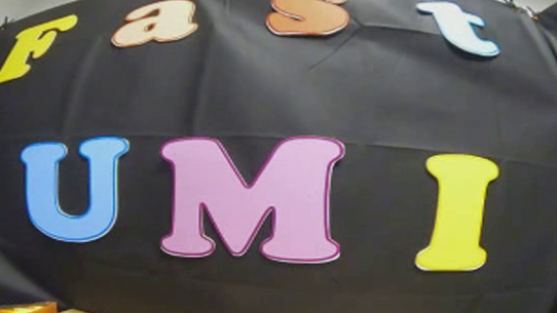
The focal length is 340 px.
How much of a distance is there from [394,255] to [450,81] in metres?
0.465

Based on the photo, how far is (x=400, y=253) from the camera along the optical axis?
60.1 cm

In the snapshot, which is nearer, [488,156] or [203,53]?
[488,156]

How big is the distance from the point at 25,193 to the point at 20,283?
0.290 metres

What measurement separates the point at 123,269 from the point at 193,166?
0.324 metres

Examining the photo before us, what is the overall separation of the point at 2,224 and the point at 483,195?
1.196 m

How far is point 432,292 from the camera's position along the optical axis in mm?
583

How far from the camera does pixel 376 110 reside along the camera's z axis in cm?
66.0

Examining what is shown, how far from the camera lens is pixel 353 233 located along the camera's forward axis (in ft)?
2.021

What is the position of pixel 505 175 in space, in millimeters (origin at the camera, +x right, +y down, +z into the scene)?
(514, 25, 608)

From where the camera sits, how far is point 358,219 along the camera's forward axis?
2.034 ft

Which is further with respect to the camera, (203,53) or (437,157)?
(203,53)

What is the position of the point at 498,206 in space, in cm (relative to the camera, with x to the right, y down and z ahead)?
(49.3, 10.3, 59.6)

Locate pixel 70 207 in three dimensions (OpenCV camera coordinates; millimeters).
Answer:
(-493, 116, 646)

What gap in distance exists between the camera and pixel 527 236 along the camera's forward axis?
0.576 metres

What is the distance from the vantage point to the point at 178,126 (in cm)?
69.2

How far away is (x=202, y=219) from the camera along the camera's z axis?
0.647 meters

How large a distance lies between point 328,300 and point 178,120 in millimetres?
548

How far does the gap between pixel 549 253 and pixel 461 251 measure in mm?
285

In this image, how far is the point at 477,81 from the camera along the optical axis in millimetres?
658
